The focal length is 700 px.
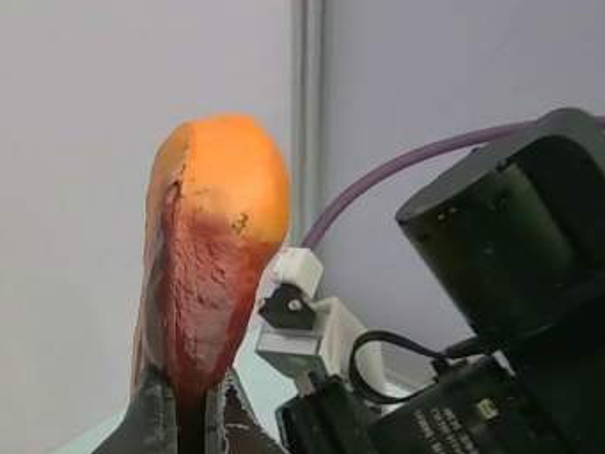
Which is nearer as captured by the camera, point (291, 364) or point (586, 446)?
point (586, 446)

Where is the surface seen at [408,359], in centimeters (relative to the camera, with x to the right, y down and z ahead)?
(12.6, 15.7, 84.1)

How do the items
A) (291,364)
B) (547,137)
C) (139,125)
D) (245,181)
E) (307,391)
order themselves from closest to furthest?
(245,181)
(547,137)
(307,391)
(291,364)
(139,125)

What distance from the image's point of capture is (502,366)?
0.26 metres

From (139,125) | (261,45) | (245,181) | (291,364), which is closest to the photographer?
(245,181)

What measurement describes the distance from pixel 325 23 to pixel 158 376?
705 millimetres

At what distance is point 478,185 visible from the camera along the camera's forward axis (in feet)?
0.76

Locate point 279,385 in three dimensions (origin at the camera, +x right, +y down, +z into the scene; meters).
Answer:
(-0.026, 0.177, 0.773)

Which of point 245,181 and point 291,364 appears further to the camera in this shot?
point 291,364

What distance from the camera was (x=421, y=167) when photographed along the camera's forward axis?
775mm

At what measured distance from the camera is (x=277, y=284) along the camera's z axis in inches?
12.83

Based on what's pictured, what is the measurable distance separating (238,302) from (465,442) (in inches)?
5.70

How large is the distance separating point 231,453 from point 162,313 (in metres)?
0.04

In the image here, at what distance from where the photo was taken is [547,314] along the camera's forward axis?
23.7cm

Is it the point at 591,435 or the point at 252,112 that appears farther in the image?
the point at 252,112

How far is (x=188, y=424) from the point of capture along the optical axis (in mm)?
106

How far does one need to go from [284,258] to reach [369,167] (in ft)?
1.61

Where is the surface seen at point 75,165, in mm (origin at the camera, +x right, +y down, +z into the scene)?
(-200, -56, 602)

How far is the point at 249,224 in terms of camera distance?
0.14m

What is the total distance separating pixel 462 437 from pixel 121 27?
0.48m

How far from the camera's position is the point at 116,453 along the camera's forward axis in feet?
0.30

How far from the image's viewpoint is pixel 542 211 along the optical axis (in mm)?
234

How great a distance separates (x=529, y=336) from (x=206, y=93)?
52.4 centimetres
